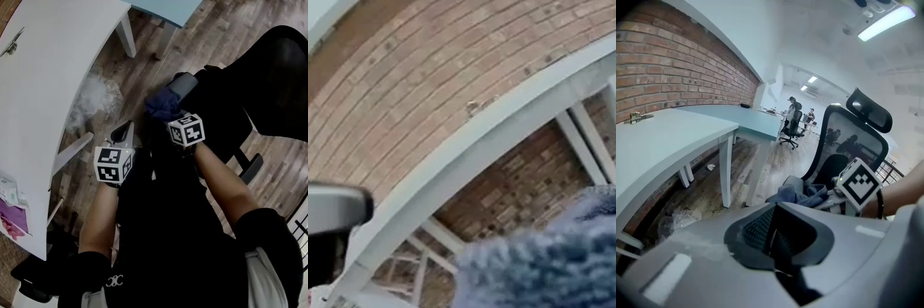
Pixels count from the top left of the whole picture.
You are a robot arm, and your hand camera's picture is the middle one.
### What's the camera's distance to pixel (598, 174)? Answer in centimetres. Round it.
87 centimetres

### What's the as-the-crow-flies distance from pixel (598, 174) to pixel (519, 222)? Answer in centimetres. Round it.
48 centimetres

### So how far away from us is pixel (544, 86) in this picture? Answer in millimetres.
335 millimetres

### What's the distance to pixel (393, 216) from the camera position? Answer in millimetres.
422 millimetres

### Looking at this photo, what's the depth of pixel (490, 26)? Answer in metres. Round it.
0.88 metres

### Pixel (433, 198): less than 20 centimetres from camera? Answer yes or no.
no

